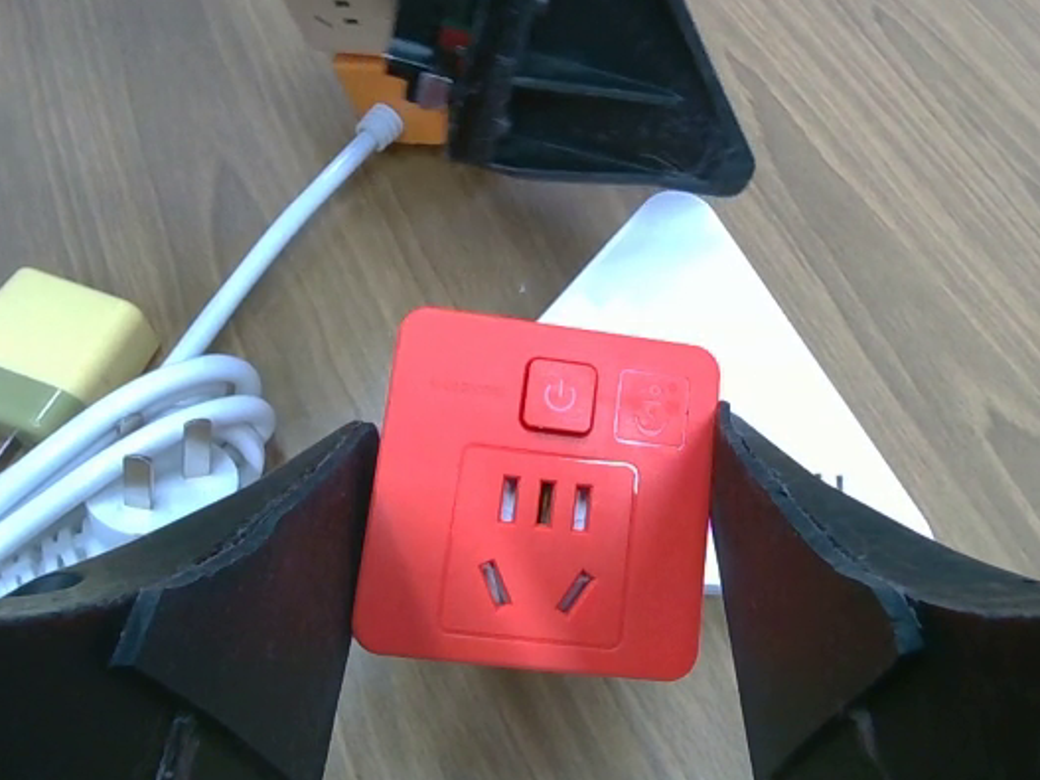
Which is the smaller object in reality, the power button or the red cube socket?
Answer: The power button
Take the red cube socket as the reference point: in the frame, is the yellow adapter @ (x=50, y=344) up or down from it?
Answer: Up
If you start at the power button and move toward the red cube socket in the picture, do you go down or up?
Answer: Down
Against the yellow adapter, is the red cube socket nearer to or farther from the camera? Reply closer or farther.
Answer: Closer
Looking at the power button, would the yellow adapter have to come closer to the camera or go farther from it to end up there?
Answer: Closer
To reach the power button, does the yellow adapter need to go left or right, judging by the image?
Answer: Right
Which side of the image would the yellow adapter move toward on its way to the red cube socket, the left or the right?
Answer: Right
